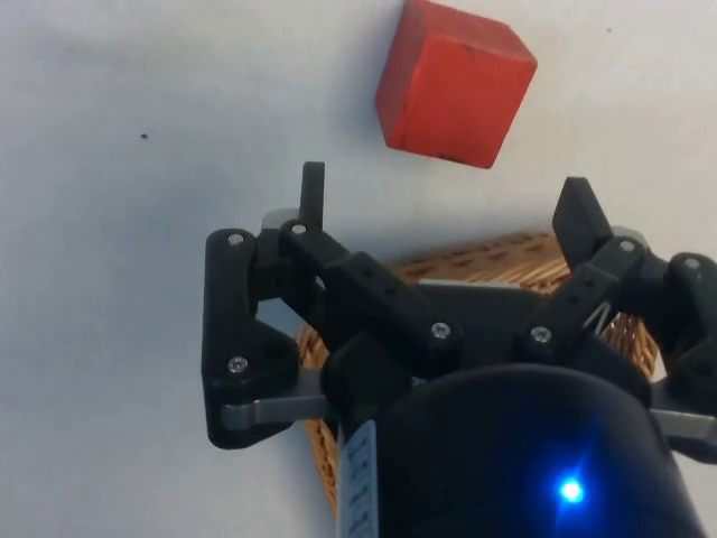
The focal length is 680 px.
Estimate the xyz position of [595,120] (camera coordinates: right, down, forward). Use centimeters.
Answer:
(11.7, -8.0, 34.3)

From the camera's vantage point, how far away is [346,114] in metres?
0.327

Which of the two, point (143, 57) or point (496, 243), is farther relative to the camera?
point (496, 243)

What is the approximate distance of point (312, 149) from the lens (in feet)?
1.101

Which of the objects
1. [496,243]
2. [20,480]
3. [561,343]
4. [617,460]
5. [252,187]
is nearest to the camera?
[617,460]

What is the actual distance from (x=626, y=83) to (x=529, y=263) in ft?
0.330

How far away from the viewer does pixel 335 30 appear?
302 mm

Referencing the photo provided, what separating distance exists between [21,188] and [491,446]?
0.300 metres

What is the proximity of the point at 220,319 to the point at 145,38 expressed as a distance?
0.633 ft

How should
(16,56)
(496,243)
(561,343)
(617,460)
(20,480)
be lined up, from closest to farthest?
(617,460) < (561,343) < (16,56) < (496,243) < (20,480)

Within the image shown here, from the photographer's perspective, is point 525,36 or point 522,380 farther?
point 525,36

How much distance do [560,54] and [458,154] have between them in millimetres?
79

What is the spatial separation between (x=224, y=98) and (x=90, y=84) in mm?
58

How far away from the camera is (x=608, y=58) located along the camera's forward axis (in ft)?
1.063

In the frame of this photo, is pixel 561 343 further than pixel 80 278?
No

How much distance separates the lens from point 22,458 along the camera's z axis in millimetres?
448

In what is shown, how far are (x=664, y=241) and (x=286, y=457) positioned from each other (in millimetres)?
282

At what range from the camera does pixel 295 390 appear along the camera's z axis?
0.145 meters

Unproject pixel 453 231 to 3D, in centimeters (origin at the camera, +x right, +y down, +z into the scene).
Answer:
(5.1, -2.7, 37.4)

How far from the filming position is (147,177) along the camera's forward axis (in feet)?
1.102

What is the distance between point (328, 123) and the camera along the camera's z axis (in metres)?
0.328

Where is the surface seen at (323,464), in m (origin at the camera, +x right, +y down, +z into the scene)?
(-0.021, 0.102, 0.381)

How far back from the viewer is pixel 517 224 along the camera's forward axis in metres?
0.376
